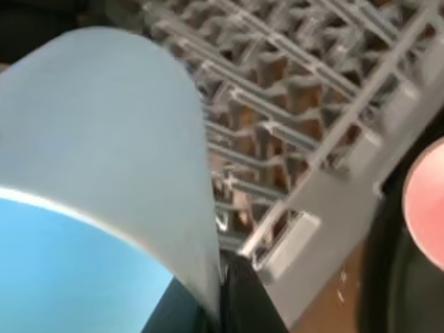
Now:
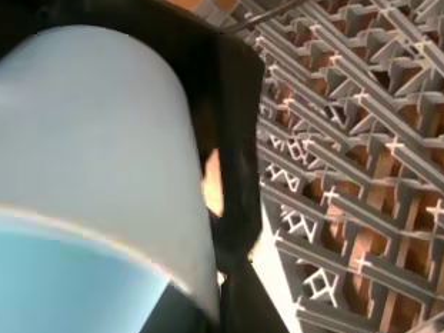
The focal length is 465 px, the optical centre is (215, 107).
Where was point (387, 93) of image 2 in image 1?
[233, 65]
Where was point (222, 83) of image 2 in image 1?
moved
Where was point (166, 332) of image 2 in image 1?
on the gripper
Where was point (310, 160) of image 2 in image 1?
hidden
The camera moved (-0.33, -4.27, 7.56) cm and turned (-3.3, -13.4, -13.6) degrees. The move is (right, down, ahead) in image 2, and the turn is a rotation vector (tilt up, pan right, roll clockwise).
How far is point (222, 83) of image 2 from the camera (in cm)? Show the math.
Match in image 1: it moved, so can't triangulate
Depth by eye: about 14.5 cm
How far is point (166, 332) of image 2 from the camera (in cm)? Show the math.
Match in image 1: it moves with the camera, so can't triangulate
Depth by eye: about 6.2 cm
